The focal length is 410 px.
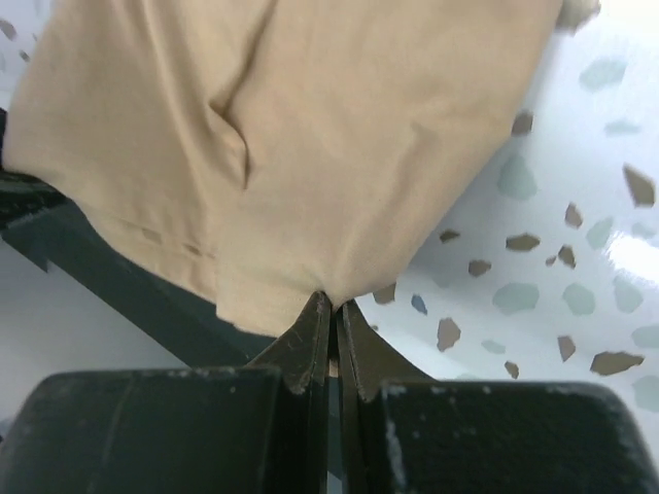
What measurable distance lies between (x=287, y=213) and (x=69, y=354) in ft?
1.15

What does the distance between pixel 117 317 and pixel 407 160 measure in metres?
0.29

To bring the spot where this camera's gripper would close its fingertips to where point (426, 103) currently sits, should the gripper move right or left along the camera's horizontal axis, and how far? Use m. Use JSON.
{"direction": "right", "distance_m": 0.038}

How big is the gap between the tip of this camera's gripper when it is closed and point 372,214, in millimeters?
47

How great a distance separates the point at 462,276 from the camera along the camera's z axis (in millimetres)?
197

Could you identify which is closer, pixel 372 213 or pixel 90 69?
pixel 372 213

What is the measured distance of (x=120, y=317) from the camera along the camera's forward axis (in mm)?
338

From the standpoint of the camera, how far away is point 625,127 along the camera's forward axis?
0.15 m

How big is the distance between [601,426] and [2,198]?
0.755ft

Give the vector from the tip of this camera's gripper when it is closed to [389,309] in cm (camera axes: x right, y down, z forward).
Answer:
(3.0, 1.3, 7.3)

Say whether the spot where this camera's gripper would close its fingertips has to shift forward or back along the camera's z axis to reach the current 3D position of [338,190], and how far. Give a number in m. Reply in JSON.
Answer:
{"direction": "forward", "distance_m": 0.034}

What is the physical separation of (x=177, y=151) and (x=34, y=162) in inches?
2.51

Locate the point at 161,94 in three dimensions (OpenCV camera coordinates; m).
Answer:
(-0.091, -0.082, 0.207)

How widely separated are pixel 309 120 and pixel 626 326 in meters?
0.17

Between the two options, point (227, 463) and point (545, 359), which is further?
point (545, 359)

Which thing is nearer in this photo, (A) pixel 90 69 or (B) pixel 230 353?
(A) pixel 90 69

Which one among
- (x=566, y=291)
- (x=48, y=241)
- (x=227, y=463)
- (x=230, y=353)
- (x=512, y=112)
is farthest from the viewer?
(x=48, y=241)

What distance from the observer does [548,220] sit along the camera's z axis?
0.17 meters

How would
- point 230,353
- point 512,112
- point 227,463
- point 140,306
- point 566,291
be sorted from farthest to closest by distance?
point 140,306
point 230,353
point 566,291
point 512,112
point 227,463

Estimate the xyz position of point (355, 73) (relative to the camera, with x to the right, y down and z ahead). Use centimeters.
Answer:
(0.8, -8.1, 18.1)

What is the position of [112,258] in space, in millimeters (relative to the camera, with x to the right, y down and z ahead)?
(-176, 4, 314)

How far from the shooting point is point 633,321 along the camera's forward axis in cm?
16.9

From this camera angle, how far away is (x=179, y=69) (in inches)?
8.14

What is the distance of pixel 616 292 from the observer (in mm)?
169

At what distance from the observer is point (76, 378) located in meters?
0.03

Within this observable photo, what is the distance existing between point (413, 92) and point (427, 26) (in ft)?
0.08

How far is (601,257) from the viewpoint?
0.548 feet
